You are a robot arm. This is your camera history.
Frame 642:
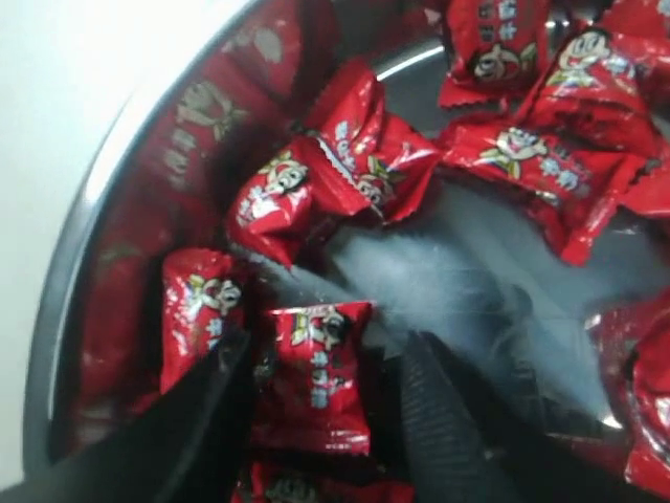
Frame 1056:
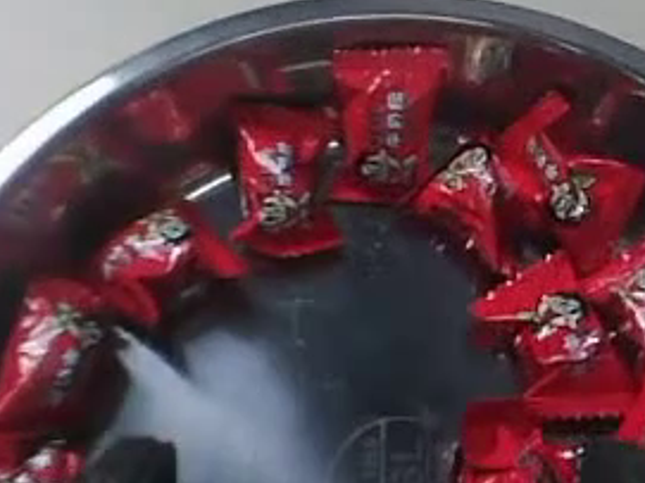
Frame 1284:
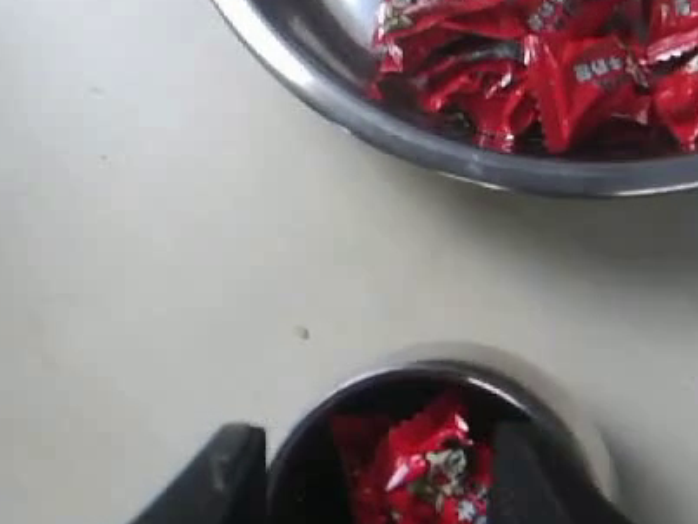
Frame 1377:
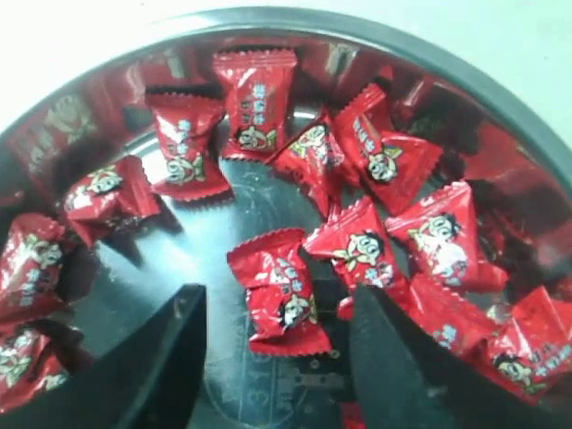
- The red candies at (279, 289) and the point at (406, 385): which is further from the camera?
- the red candies at (279, 289)
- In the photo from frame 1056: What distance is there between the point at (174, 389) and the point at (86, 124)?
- approx. 2.6 inches
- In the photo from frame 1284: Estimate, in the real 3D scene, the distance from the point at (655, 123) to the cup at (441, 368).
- approx. 3.6 inches
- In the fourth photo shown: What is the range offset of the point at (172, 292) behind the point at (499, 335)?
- approx. 0.9 inches
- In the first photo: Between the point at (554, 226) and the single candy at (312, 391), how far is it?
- approx. 2.7 inches
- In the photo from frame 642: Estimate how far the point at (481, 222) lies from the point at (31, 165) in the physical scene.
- approx. 5.7 inches
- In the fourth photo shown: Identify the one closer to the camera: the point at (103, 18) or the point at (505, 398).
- the point at (505, 398)
